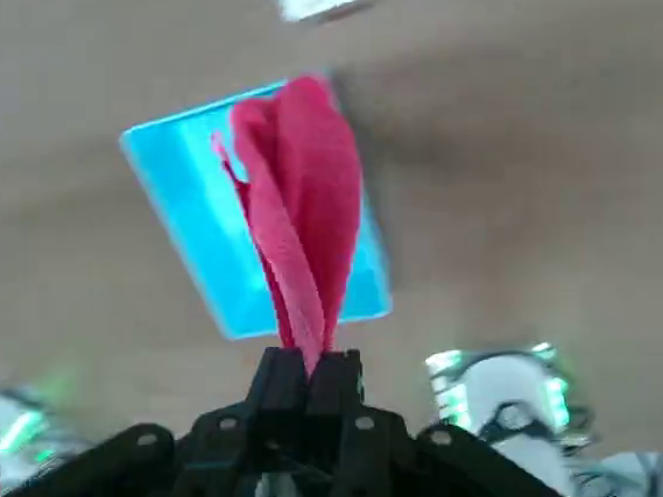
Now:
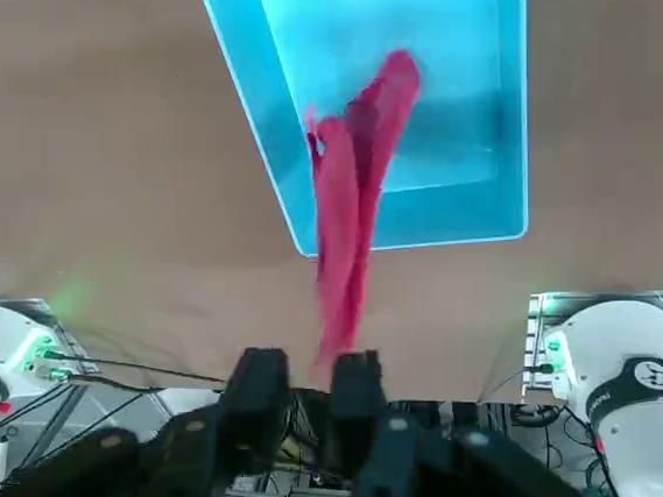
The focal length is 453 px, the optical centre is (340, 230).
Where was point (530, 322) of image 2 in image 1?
[436, 381]
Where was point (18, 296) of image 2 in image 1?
[11, 384]
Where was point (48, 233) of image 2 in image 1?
[38, 329]
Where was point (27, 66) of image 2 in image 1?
[24, 206]
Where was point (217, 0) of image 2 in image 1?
[149, 168]
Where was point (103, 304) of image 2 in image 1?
[84, 387]
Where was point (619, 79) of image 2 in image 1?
[445, 195]
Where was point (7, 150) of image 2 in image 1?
[7, 266]
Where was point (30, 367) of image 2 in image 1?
[20, 450]
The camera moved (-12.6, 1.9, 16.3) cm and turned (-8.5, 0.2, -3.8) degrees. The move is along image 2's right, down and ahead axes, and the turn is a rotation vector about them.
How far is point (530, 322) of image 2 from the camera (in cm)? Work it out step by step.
In image 1: (436, 381)
Lens distortion: small
With the camera's turn undone = (436, 381) rotated by (8.5, -0.2, 3.8) degrees = (423, 315)
Disparity in x = 423 - 530 = -107 px
Pixels from centre = 423 - 340 = 83 px
Depth = (focal length · move right - pixels from centre · move ahead) / disparity = (453 · (-12.6) - 83 · 16.3) / (-107) = (-5707.8 - 1352.9) / (-107) = -7060.7 / (-107) = 66.0 cm
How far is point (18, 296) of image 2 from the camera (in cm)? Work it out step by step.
In image 1: (11, 384)
Lens distortion: small
With the camera's turn undone = (11, 384) rotated by (8.5, -0.2, 3.8) degrees = (13, 291)
Disparity in x = 13 - 18 = -5 px, too small to triangulate
Depth ≈ 83.1 cm
